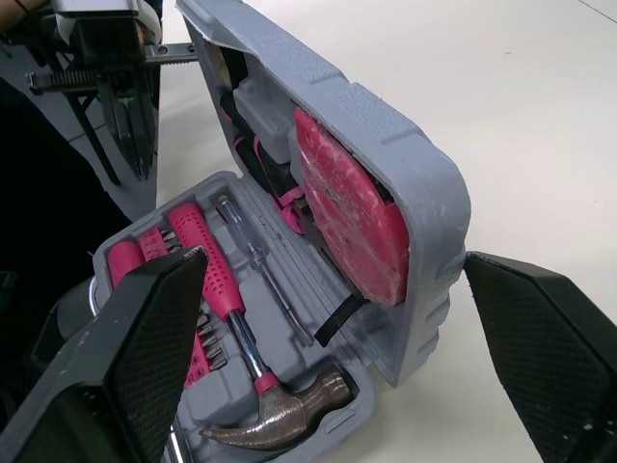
Calculate the distance from the spot at <257, 364> to the hammer at pixel <283, 417>. In cm, please. Just the number.
3.0
What's the distance from my viewpoint to the hammer at pixel <283, 417> in cm? Just the number.
17.5
Based on this photo, what's the distance between the spot at <416, 351> and the spot at <285, 403> in cm? Just the number.
7.5
Which one is more in the foreground, the spot at <108, 49> or the spot at <447, 280>?
spot at <447, 280>
